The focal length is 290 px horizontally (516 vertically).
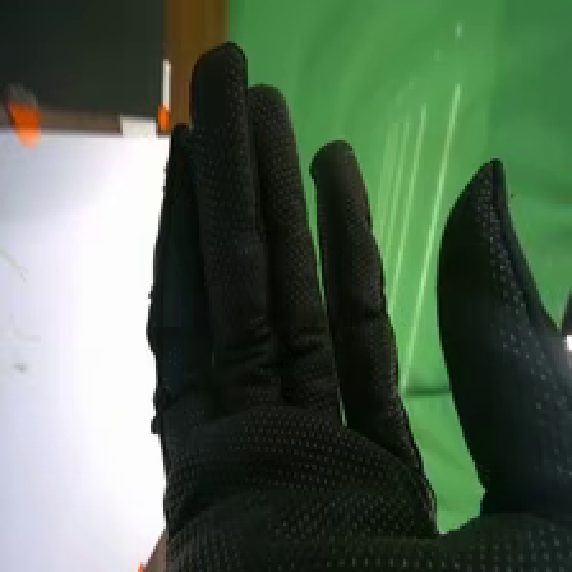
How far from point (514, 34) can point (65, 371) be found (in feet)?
4.326

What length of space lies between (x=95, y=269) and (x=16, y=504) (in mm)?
100

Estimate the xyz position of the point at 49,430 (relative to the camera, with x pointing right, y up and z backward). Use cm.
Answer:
(-17.1, -5.9, -20.5)

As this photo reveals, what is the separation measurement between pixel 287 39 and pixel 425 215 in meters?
0.680

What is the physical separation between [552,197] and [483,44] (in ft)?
1.367

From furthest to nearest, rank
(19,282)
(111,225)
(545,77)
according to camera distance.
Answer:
(545,77), (111,225), (19,282)

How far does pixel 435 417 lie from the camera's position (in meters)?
1.317

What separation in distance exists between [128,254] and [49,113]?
92 millimetres

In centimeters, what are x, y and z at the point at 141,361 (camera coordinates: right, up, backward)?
(-14.8, -4.4, -29.0)

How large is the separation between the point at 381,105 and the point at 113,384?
1099mm

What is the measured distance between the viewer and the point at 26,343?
183 millimetres

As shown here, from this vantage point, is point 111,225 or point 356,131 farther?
point 356,131

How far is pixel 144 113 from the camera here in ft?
0.843

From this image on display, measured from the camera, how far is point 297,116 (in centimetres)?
119.0

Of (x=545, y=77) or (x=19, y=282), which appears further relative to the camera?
(x=545, y=77)

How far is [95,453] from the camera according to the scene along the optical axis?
0.247 m

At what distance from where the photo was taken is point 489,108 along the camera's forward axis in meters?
1.038

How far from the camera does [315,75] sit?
1.147m

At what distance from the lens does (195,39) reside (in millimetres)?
319

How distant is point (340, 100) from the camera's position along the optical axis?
3.773 feet

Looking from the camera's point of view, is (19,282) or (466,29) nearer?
(19,282)

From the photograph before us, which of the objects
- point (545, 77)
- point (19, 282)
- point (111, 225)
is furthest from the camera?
point (545, 77)

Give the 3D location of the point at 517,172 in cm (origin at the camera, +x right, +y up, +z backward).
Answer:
(84.6, 23.3, -105.9)
